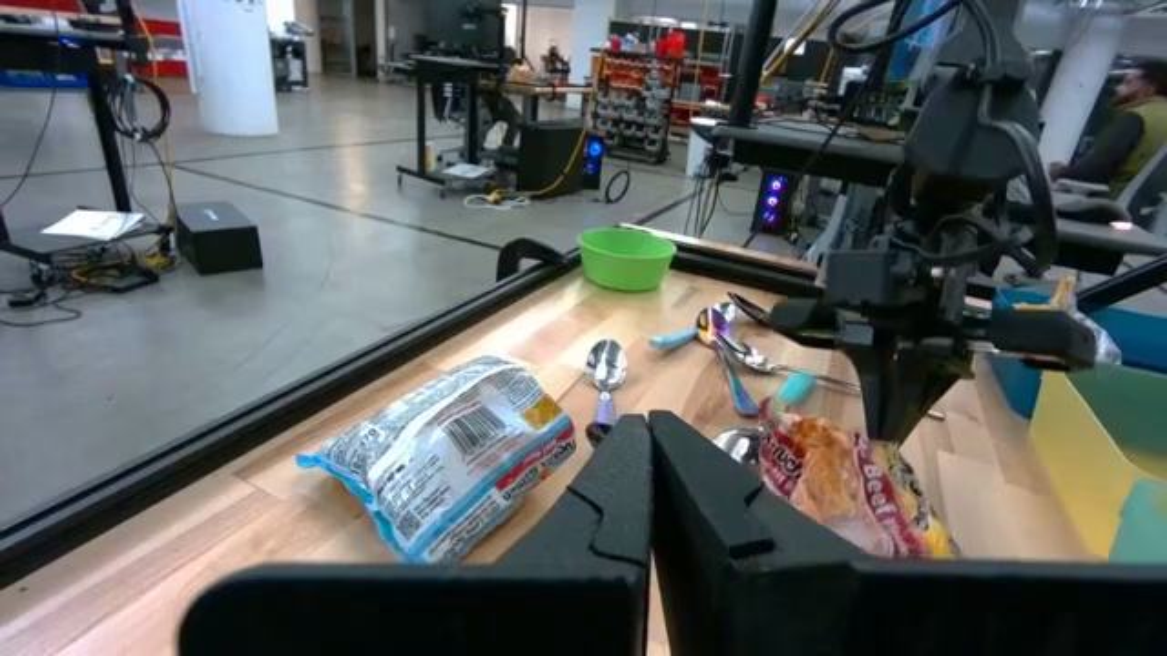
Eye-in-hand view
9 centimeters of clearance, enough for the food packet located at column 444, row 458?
no
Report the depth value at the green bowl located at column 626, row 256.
about 694 millimeters
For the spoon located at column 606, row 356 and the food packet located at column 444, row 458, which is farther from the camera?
the spoon
